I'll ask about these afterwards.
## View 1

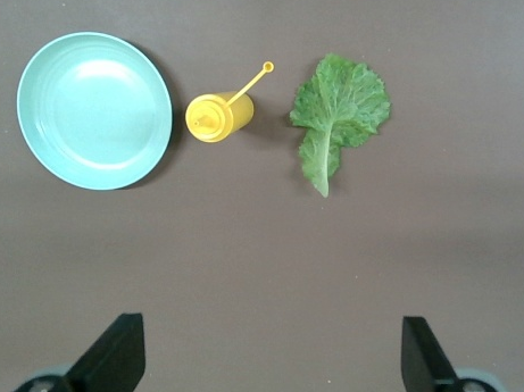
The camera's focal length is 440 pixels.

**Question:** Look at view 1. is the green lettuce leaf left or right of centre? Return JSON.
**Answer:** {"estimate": "right"}

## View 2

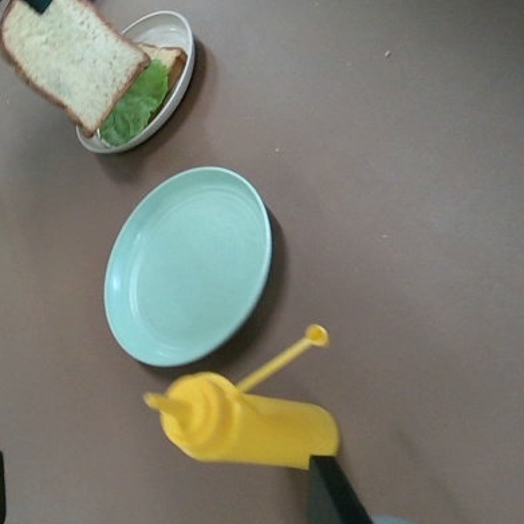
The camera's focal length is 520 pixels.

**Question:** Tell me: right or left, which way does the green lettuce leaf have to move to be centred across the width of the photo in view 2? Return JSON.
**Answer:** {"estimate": "right"}

